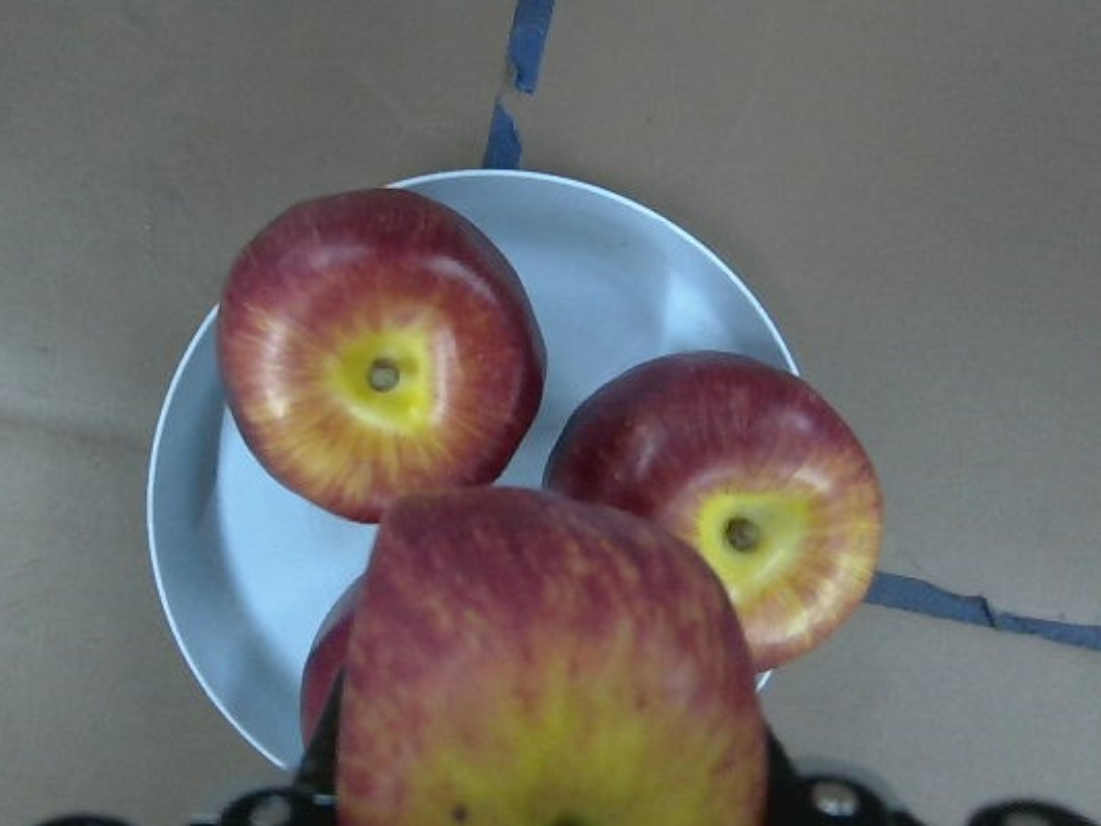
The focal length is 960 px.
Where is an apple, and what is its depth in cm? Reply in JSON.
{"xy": [719, 448], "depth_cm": 21.0}
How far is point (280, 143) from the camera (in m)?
0.266
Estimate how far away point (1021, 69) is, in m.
0.269
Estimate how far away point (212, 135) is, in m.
0.265
